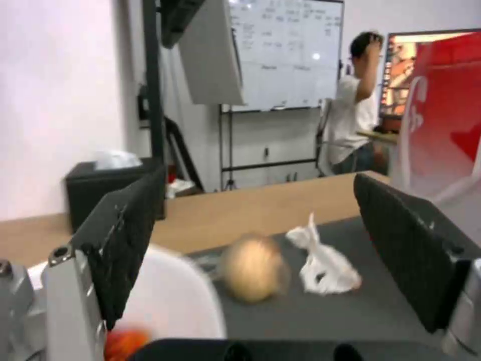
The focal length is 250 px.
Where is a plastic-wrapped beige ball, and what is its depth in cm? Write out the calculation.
Location: (254, 271)
Edges: (225, 282), (281, 255)
Apparent span = sqrt((281 - 225)**2 + (282 - 255)**2) = 62 px
Actual span ~ 8.6 cm
Distance from the camera = focal length * actual span / apparent span = 250 * 8.6 / 62 = 34.7 cm
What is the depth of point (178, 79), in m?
2.700
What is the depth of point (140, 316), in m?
0.258
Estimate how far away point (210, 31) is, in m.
1.553
